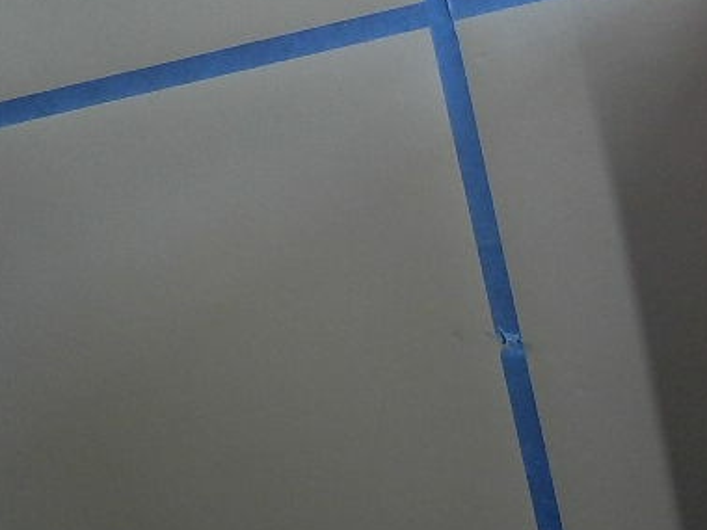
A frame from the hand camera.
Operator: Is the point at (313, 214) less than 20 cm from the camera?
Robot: No
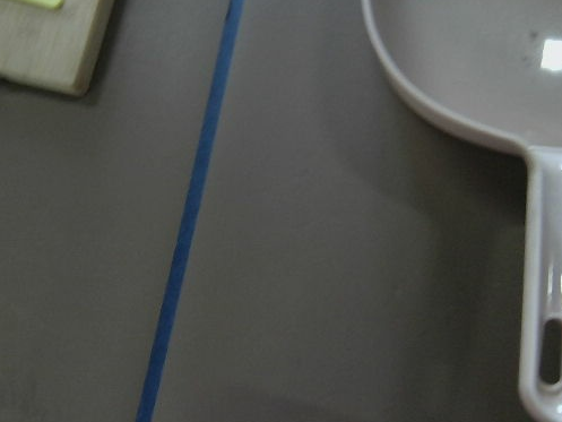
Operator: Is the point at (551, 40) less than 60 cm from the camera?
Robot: Yes
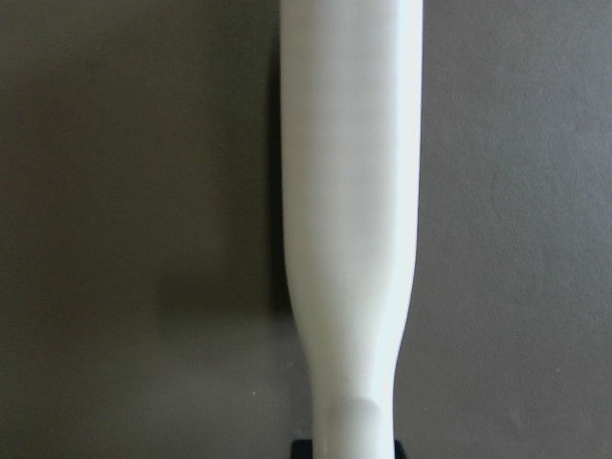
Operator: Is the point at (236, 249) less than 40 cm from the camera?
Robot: Yes
